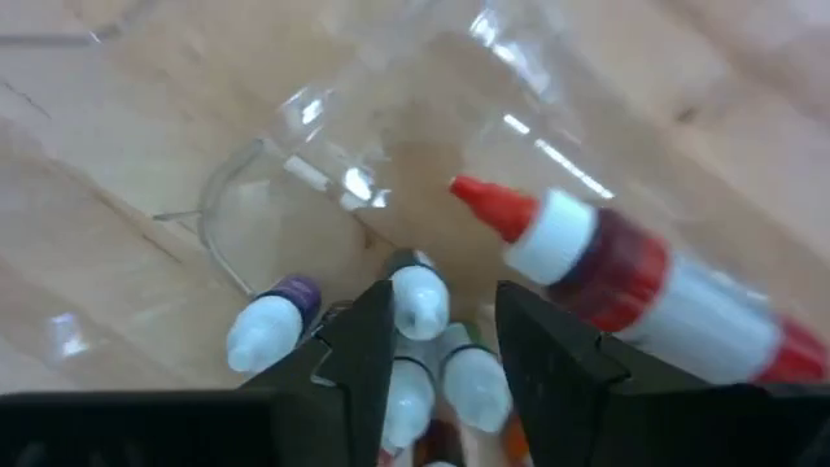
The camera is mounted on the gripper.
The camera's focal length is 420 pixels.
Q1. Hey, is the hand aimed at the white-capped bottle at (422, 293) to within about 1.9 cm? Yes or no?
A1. yes

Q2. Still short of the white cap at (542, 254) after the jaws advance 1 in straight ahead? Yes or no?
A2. no

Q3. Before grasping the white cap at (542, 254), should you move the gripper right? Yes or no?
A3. yes

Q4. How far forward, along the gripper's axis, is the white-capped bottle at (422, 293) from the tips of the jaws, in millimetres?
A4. approximately 6 mm

